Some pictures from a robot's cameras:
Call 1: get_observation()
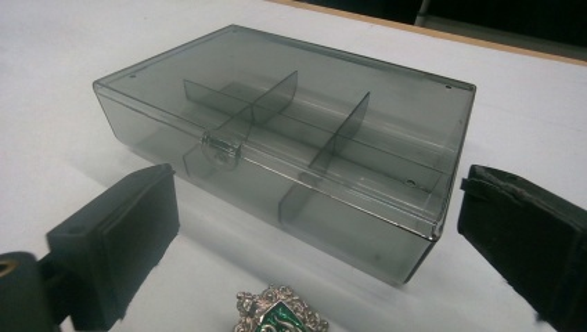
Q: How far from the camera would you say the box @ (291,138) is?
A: 21.2 cm
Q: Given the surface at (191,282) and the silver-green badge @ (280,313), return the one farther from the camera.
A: The surface at (191,282)
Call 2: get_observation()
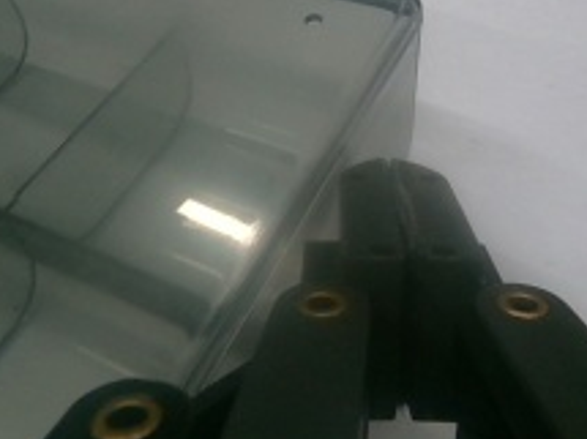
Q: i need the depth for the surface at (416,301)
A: 7.8 cm
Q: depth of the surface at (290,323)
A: 7.0 cm
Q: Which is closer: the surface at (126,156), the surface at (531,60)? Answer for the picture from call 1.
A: The surface at (126,156)
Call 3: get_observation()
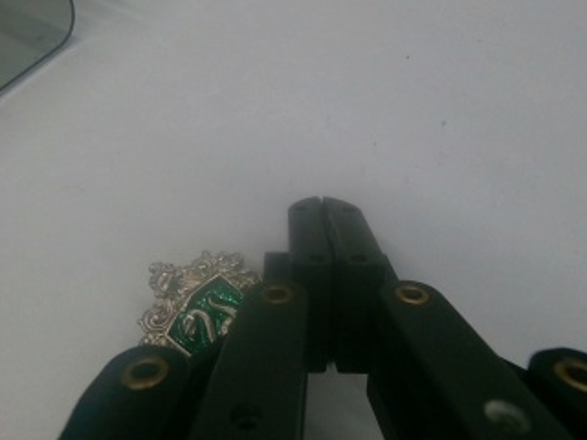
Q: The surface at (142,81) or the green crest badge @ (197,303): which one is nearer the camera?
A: The green crest badge @ (197,303)
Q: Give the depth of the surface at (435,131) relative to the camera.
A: 13.8 cm
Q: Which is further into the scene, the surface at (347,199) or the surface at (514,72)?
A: The surface at (514,72)
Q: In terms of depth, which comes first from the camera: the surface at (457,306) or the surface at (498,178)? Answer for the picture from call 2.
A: The surface at (457,306)
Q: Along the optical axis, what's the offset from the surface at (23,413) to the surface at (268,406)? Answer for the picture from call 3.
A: -4.6 cm
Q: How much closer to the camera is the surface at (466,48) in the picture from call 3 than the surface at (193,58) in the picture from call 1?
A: 4.9 cm
